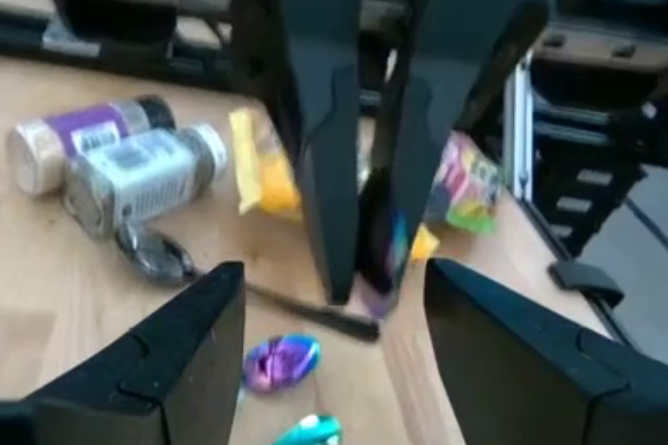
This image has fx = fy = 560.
> If someone slid the teal-handled spoon seen at (315, 438) over to the yellow ramen packet seen at (264, 185), would it travel up or down in the frame? Answer in JSON.
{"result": "up"}
> Which lateral direction should the end effector move to get clear of the yellow ramen packet seen at (264, 185)? Answer in JSON.
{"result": "right"}
> gripper goes 200 mm forward, fingertips short of the teal-handled spoon seen at (315, 438)? Answer in JSON.
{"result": false}
